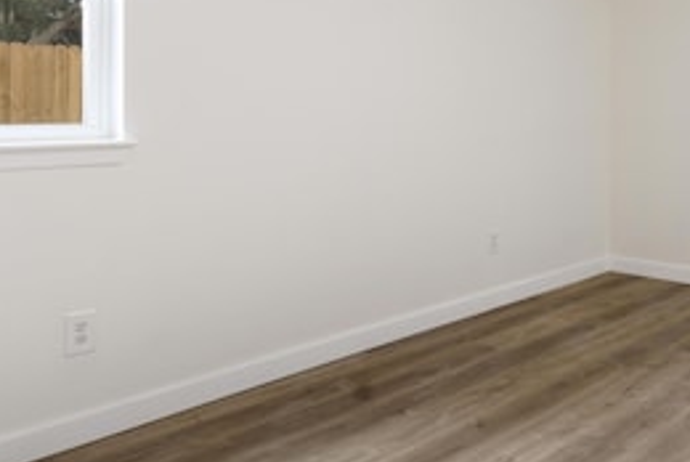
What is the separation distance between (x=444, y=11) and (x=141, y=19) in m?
1.51

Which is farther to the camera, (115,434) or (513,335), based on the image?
(513,335)

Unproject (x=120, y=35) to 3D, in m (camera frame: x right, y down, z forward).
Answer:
(-0.75, -0.70, 2.79)

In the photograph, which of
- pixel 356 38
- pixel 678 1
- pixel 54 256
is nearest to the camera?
pixel 54 256

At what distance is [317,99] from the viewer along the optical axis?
328 centimetres

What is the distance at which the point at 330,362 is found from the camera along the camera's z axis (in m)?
3.43

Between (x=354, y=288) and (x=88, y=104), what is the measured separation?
1.33m

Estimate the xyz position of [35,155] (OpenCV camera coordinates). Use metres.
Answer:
(-0.94, -0.27, 2.69)

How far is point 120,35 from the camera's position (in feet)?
9.15

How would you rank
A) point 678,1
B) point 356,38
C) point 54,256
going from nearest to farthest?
point 54,256
point 356,38
point 678,1

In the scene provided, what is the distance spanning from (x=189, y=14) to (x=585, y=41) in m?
2.59

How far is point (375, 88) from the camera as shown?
11.4 ft

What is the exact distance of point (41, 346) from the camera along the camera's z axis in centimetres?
278

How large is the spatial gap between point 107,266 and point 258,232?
567 millimetres

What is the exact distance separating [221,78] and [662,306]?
2.57 meters

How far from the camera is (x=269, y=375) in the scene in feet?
10.8

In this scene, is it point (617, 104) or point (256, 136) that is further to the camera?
point (617, 104)

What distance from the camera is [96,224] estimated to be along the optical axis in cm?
283

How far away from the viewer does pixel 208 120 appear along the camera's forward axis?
301 cm

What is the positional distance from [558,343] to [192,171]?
1.78m

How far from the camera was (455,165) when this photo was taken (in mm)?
3824

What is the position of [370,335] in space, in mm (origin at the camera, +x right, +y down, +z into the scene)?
(148, 467, 3563)
